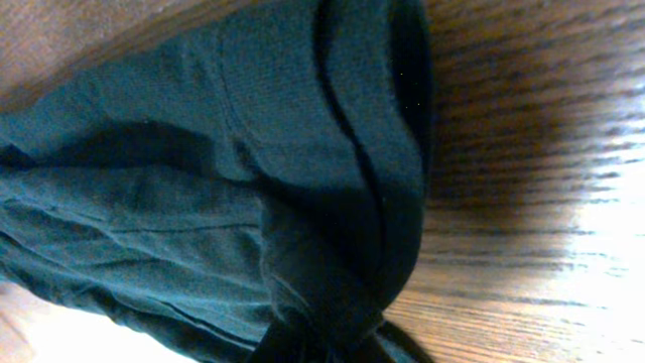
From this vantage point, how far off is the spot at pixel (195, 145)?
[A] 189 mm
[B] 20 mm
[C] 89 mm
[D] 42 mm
C
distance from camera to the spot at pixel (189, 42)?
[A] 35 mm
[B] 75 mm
B
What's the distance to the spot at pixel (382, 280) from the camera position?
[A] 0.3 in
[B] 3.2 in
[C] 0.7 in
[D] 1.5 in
B
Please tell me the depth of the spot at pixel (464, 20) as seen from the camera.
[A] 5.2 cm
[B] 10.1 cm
A
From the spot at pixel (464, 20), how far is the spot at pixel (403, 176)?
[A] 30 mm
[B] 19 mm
A
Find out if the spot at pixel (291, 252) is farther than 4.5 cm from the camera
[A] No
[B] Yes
B
